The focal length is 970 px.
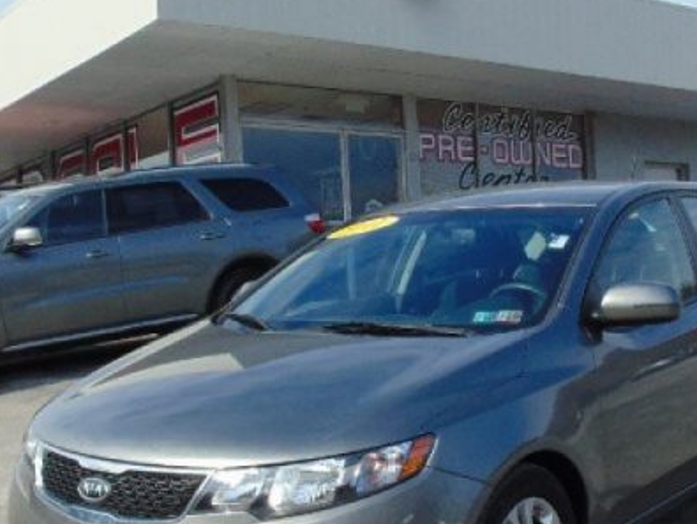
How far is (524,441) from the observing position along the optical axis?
2.97m

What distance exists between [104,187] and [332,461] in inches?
273

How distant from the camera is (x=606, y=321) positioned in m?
3.47

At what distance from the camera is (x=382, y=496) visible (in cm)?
264

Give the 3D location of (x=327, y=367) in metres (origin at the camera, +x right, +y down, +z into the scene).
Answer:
(-0.07, 0.34, 3.12)

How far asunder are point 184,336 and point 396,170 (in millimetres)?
13575

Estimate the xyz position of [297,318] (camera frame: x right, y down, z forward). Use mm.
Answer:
(-208, 230, 3907)

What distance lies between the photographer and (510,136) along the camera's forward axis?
19341 millimetres

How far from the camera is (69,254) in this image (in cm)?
873

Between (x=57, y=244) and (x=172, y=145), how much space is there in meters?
8.24

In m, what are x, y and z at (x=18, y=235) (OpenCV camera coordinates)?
(-2.88, -0.23, 8.43)

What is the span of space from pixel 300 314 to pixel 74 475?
1263 millimetres

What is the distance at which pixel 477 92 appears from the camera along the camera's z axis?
17.7 m

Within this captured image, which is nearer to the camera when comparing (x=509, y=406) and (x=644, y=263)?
(x=509, y=406)

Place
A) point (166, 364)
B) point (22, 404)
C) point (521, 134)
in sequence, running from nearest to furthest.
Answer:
point (166, 364)
point (22, 404)
point (521, 134)

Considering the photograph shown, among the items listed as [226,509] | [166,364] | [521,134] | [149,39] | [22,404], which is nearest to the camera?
[226,509]

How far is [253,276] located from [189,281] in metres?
0.73

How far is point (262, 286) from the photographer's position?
14.7ft

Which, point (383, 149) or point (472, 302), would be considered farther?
point (383, 149)

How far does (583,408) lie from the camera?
10.8ft

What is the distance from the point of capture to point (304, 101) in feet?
52.8

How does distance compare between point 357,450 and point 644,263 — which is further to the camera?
point 644,263

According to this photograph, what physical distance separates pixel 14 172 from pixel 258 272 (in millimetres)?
17142
